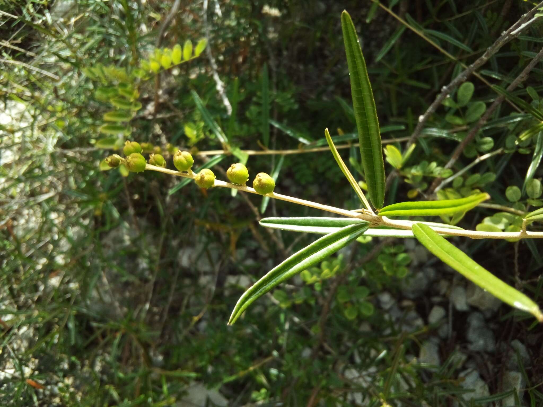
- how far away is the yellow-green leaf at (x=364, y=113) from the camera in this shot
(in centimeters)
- It's roughly 15.0 centimeters from the lens.
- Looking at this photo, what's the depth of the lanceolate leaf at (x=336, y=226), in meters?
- Its depth is about 0.161 meters.
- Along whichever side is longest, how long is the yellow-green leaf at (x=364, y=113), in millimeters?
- Probably 56 millimeters.
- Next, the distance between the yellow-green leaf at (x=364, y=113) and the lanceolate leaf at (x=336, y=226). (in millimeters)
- About 34 millimeters apart.
